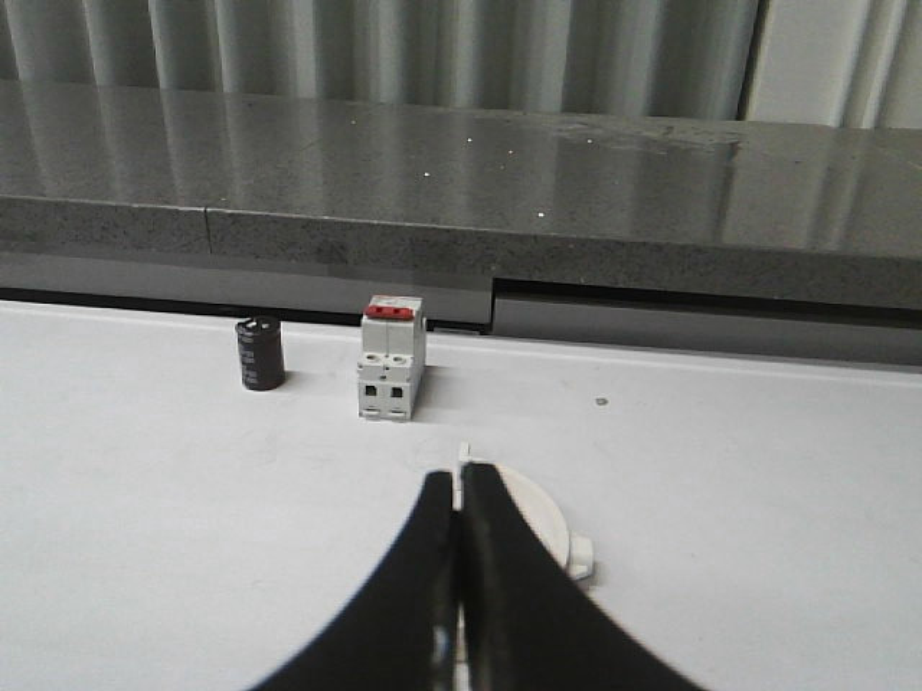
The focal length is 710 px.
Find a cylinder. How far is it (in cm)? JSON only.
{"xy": [260, 354], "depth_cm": 49.8}
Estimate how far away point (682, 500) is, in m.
0.42
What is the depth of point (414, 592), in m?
0.08
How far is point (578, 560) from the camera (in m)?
0.35
